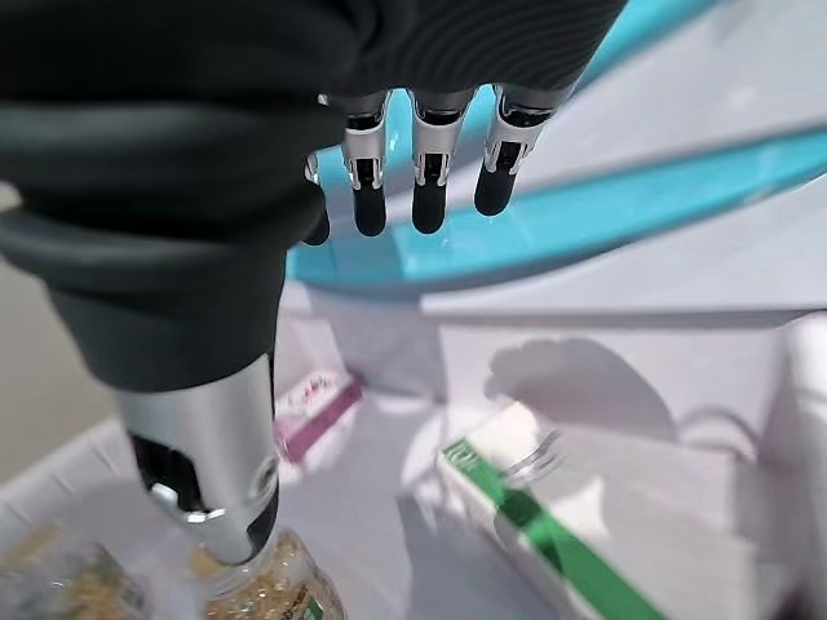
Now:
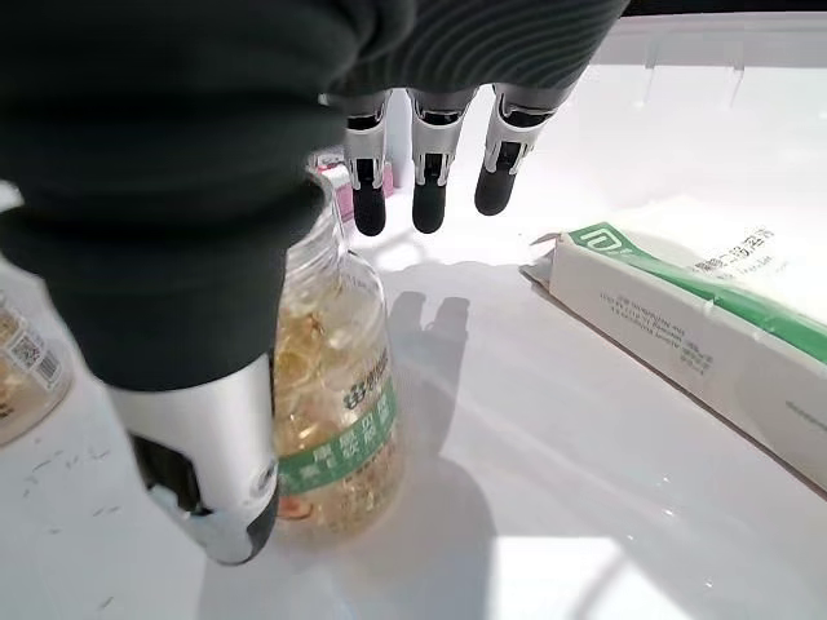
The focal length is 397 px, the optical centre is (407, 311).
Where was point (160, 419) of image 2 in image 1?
on the gripper
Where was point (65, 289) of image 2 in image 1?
on the gripper
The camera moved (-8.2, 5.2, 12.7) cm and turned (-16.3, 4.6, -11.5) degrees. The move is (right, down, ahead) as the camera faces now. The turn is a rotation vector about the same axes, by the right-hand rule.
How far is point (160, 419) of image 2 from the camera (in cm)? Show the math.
Same point in image 1: it moves with the camera, so can't triangulate
Depth by eye ~ 5.5 cm
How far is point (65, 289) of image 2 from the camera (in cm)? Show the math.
Same point in image 1: it moves with the camera, so can't triangulate
Depth by eye ~ 4.6 cm
